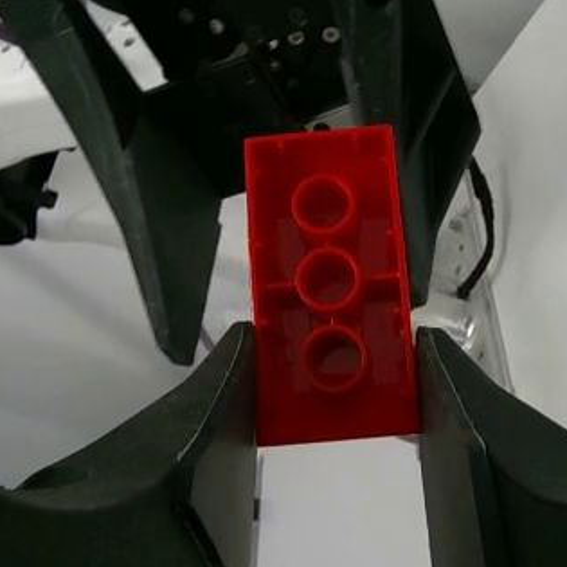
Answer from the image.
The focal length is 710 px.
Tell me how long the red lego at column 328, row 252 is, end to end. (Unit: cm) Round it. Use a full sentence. End to end, the red lego at column 328, row 252 spans about 6cm.
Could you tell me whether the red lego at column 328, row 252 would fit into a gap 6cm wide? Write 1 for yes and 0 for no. 1
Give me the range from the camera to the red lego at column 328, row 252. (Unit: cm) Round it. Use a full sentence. The depth of the red lego at column 328, row 252 is 14cm.
